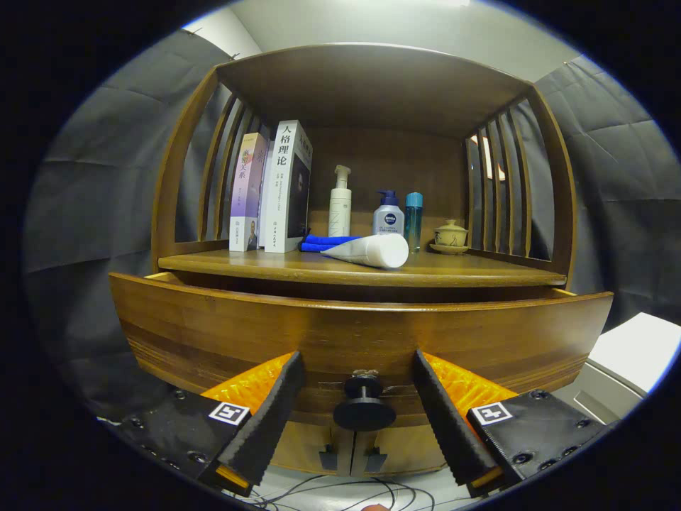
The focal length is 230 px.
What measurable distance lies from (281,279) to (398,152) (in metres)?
0.486

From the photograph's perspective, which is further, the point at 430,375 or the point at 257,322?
the point at 257,322

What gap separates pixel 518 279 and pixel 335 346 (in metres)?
0.213

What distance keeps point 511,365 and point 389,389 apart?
0.109m

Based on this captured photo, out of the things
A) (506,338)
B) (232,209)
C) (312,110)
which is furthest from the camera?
(312,110)

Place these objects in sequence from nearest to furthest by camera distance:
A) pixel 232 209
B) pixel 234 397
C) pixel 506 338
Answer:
pixel 234 397 → pixel 506 338 → pixel 232 209

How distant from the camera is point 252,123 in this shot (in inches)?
16.42

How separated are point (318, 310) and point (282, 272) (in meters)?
0.098

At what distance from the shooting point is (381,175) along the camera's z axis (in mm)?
530

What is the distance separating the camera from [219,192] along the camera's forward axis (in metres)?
0.372

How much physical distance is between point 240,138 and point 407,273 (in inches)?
17.18

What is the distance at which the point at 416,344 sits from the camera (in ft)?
0.452

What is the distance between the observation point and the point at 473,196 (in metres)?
0.488

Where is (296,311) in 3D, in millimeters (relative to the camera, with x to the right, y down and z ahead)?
(-29, 40, 142)

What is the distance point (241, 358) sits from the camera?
0.150m

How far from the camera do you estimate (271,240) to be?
368 millimetres

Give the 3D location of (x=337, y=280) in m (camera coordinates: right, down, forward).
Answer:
(-0.003, 0.027, 0.217)

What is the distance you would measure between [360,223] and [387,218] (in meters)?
0.117

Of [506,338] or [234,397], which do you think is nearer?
[234,397]

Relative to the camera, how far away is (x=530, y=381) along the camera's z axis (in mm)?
133

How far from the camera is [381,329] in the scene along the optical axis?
139mm

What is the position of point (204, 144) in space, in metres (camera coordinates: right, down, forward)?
(-0.503, -0.461, 0.640)
